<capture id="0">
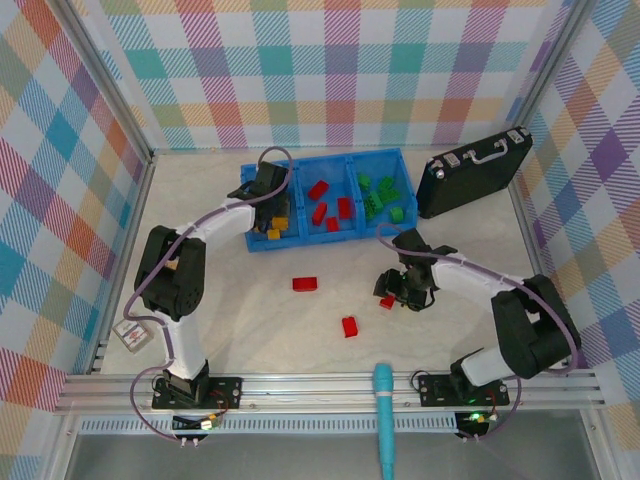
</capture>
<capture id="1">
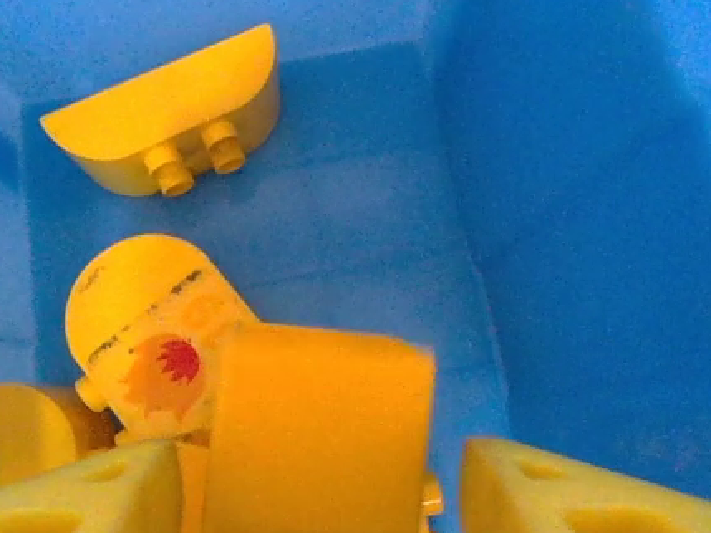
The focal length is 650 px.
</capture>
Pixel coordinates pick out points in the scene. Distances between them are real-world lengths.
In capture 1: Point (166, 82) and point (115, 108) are 15 millimetres apart.
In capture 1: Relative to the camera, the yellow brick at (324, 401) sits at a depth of 87 millimetres.
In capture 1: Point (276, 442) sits 86 millimetres from the camera.
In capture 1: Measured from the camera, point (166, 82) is 162 millimetres away.
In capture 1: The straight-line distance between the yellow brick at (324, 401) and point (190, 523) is 41 millimetres.
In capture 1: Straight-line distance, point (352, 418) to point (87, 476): 34 millimetres.
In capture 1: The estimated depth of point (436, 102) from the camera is 192 millimetres.
